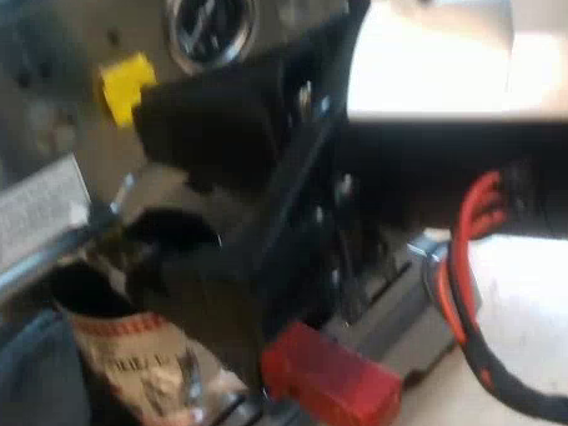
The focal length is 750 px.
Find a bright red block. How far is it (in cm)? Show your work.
Pixel: (333, 380)
Endpoints: (268, 346), (391, 417)
Size in pixels = √((391 − 268)² + (417 − 346)²) = 142 px
Physical size ≈ 4.7 cm
Depth = focal length × physical size / size in pixels = 750 × 4.7 / 142 = 24.8 cm
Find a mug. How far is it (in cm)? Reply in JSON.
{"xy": [140, 362], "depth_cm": 35.0}
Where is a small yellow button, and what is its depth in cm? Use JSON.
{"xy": [125, 88], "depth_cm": 25.8}
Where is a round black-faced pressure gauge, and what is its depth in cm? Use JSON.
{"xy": [211, 13], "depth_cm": 28.2}
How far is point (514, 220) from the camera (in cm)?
16.5
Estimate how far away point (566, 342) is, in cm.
49.0
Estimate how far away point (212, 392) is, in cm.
39.1
